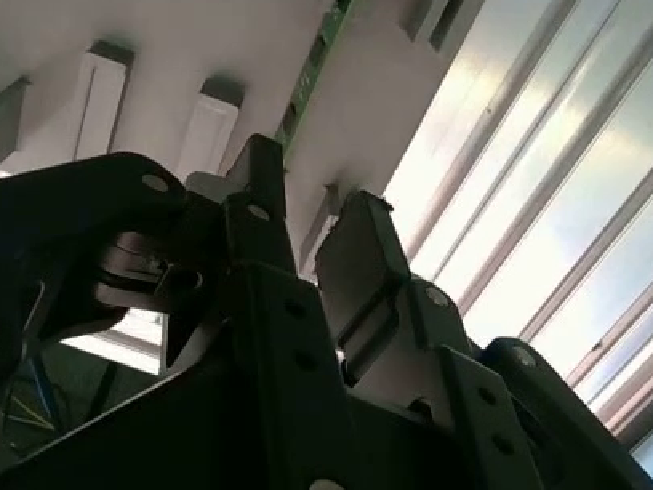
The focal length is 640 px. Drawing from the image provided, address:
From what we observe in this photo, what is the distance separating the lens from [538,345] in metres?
0.34

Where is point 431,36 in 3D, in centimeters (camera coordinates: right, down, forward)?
(3.8, -7.7, 23.6)

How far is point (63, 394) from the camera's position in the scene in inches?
55.48

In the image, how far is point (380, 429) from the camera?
0.292ft

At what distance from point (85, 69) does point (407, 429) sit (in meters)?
0.21

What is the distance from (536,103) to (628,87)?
0.118 feet

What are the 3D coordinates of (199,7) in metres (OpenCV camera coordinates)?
(-0.049, -0.092, 0.240)

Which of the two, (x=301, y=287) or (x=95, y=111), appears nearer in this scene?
(x=301, y=287)

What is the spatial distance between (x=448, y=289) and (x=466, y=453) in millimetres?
243

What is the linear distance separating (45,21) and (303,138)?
0.376ft

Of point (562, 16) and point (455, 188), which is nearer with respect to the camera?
point (562, 16)

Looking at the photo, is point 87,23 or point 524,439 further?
point 87,23

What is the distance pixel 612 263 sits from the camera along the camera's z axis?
31.6cm

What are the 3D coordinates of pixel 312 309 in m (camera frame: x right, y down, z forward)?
(-0.002, 0.009, 0.094)

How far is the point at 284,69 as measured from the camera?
25.4 centimetres

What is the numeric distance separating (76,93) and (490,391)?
0.21m

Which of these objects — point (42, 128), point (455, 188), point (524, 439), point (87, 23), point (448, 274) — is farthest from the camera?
point (448, 274)

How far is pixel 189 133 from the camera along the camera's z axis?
25.9 centimetres

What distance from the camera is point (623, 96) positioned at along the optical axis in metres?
0.27

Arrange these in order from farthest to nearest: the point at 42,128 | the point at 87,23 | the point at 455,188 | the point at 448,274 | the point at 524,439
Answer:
the point at 448,274 → the point at 455,188 → the point at 42,128 → the point at 87,23 → the point at 524,439

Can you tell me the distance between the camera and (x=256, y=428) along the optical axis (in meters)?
0.07

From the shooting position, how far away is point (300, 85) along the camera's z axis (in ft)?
0.84

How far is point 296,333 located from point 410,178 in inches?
8.32
